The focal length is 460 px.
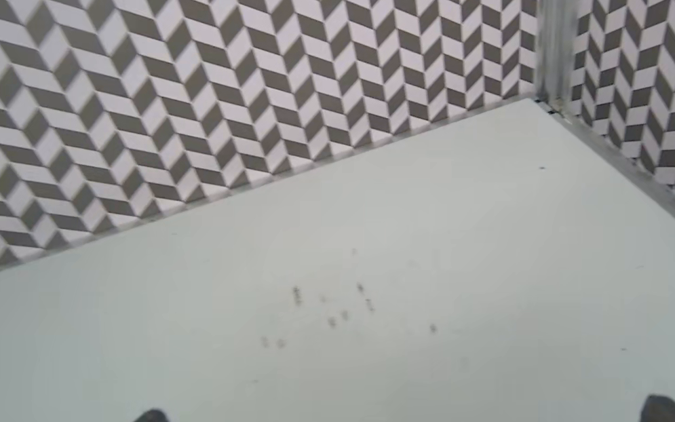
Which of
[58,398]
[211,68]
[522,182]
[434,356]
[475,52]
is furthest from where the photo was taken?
[475,52]

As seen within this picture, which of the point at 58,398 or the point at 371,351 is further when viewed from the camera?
the point at 58,398

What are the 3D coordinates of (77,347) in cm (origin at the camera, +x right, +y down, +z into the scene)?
(-20.2, 10.1, 39.2)

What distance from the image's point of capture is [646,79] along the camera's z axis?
1.295 ft

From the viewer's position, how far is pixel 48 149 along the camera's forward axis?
1.540ft

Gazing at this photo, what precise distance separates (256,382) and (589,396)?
0.215 m

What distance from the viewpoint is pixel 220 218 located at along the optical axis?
475 millimetres

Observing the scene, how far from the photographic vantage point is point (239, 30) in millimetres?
440

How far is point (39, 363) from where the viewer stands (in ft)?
1.281

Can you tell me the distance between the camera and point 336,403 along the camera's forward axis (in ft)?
0.992

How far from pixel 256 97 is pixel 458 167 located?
22.0 cm

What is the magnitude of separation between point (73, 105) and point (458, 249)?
1.236ft

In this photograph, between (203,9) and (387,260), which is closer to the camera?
(387,260)

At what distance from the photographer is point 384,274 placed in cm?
37.0

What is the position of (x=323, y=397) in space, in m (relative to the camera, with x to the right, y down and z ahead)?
(-0.006, 0.114, 0.307)

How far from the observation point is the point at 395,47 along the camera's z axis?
0.479 m

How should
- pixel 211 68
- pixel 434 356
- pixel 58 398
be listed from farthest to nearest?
pixel 211 68, pixel 58 398, pixel 434 356

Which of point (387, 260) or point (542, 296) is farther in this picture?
point (387, 260)

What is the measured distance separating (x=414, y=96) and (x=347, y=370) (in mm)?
313

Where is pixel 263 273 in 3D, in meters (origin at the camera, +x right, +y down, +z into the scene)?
(-0.059, 0.050, 0.405)

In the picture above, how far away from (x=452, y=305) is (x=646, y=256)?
151mm

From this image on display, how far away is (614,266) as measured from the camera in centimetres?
31.9

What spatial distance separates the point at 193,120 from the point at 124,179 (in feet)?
0.310
